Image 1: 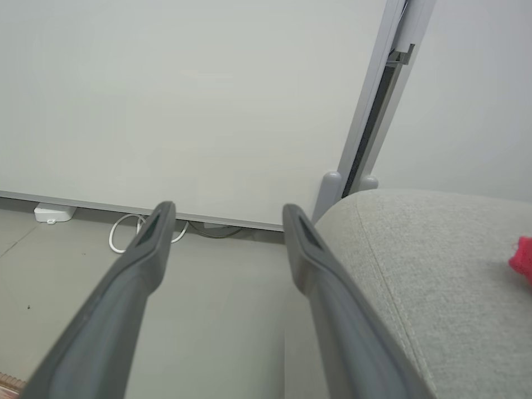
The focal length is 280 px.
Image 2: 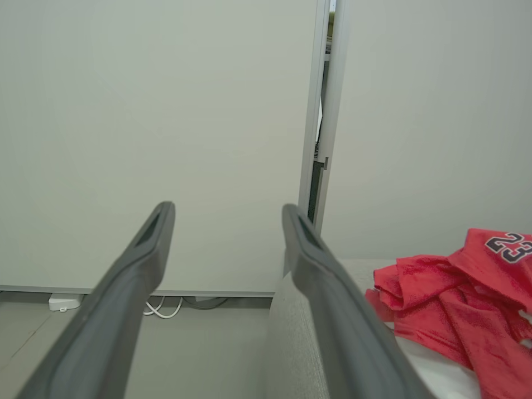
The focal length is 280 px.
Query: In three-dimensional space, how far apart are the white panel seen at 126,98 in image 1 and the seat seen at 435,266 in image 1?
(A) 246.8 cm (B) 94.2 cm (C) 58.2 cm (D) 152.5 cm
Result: C
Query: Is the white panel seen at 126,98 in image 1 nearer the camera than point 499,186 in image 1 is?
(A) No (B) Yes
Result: B
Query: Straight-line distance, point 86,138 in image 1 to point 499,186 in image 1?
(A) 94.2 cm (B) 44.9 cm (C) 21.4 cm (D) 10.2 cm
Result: A
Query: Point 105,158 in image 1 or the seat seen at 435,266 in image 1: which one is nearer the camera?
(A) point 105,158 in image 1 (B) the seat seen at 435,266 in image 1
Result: B
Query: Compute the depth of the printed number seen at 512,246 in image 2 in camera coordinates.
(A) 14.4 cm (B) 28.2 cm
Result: B
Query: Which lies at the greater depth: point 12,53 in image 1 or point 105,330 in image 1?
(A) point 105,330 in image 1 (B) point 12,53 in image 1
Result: B
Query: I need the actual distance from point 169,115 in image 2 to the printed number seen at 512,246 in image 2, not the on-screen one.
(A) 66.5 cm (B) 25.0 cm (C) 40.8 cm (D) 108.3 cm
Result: A
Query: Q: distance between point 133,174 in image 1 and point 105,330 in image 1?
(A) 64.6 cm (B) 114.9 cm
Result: A
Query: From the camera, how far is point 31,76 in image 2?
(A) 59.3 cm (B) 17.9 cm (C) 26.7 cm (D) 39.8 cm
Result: A
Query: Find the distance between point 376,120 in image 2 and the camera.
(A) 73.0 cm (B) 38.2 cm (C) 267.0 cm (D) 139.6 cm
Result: A
